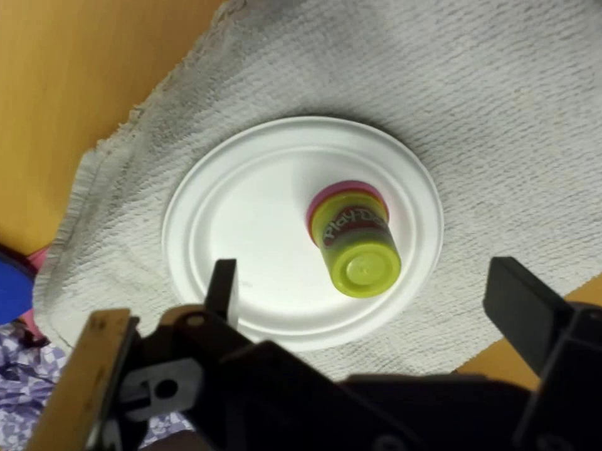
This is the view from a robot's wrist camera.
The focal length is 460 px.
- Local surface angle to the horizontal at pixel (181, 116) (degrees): 60°
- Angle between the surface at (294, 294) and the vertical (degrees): 83°
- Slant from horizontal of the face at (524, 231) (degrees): 4°
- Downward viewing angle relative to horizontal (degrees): 62°
